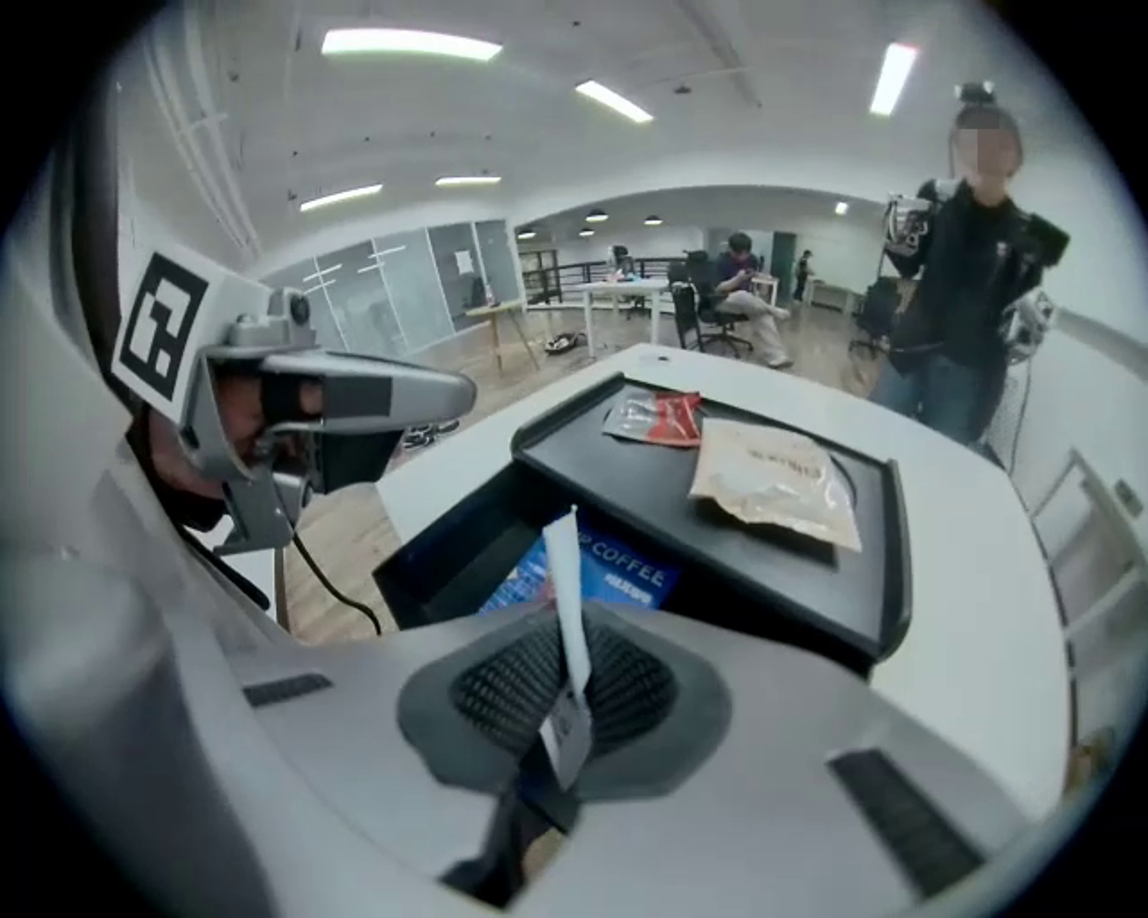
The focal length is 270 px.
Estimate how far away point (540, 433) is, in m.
0.196
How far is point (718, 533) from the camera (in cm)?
12.0
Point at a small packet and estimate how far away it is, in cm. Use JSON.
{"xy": [664, 418], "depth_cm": 19.6}
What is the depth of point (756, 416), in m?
0.185
